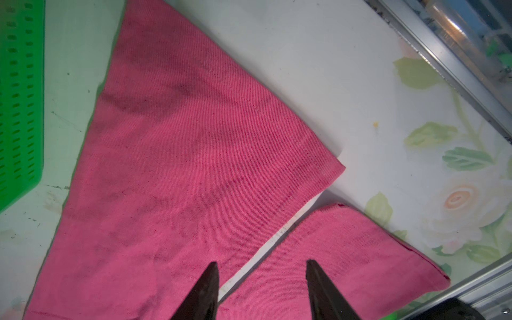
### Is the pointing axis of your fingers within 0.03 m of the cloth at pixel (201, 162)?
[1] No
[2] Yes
[1] No

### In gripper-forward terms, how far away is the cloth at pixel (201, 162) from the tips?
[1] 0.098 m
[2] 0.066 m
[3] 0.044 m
[1] 0.098 m

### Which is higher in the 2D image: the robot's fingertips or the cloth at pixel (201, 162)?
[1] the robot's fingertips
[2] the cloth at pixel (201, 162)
[2] the cloth at pixel (201, 162)

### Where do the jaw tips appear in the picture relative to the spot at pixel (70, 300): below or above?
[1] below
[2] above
[2] above

